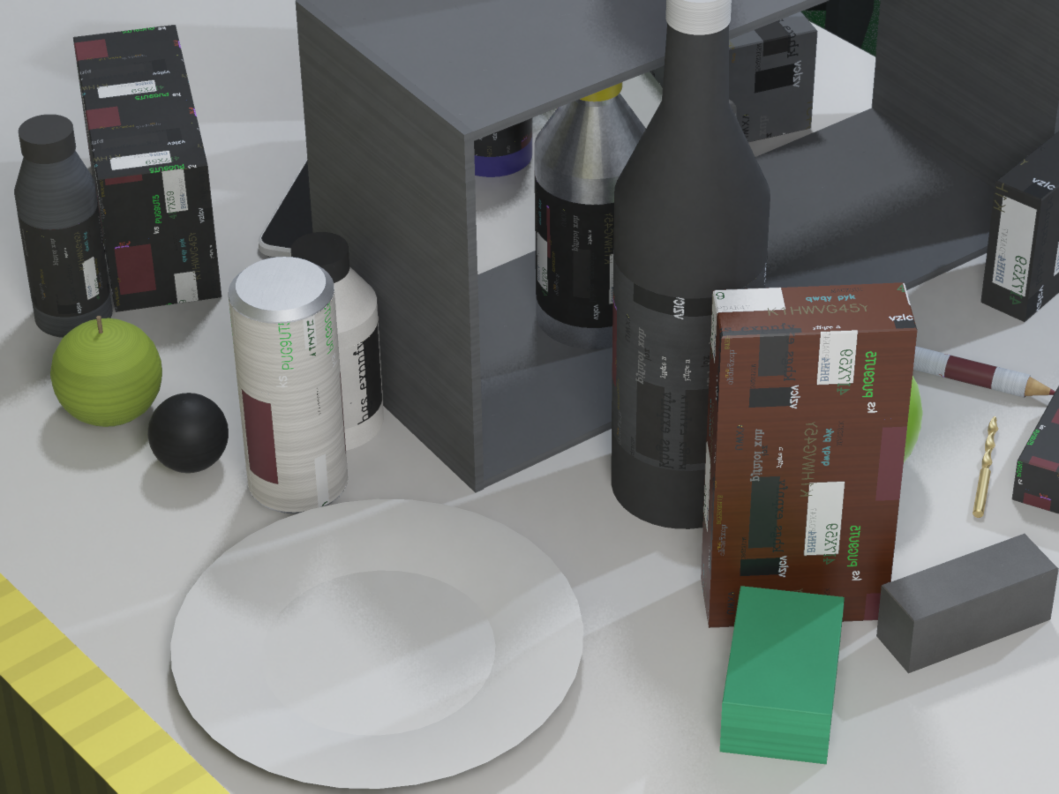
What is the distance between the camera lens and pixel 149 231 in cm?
148.3

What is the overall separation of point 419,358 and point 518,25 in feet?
0.607

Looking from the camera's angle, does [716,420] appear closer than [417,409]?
Yes

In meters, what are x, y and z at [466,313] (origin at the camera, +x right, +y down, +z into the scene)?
(-0.032, -0.042, 1.315)

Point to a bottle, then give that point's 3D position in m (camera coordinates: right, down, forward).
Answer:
(60,228), at (-0.259, -0.093, 1.447)

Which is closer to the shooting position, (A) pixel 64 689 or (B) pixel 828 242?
(A) pixel 64 689

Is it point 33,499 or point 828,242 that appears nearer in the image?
point 33,499

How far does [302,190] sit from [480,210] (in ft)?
0.359

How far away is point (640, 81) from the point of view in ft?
5.578

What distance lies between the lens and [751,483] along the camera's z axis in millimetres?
1246

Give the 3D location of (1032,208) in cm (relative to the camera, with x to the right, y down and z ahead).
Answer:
(27.8, -10.4, 145.0)

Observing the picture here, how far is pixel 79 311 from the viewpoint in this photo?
148.5cm

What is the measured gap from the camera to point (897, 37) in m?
1.615

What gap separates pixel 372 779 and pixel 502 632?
12.0 centimetres

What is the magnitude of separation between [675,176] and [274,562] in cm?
28.9

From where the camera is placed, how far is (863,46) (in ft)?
10.335

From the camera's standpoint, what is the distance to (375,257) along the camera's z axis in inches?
54.31

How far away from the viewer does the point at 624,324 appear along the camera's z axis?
1.302 meters
